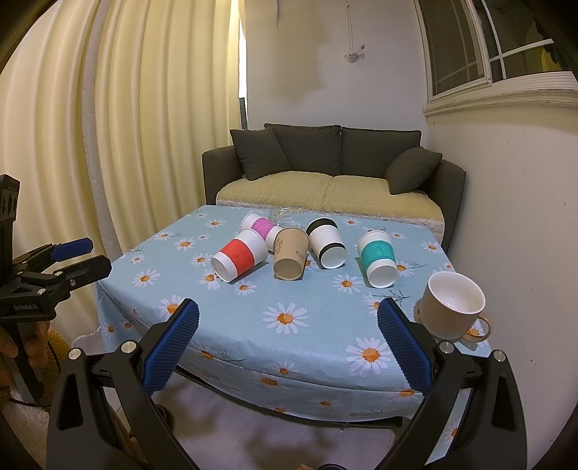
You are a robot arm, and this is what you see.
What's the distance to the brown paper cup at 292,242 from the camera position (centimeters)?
40.1
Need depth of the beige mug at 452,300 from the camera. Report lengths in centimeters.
25.0
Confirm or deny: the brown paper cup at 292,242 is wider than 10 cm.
nope
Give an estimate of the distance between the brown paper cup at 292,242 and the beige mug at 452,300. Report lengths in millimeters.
291
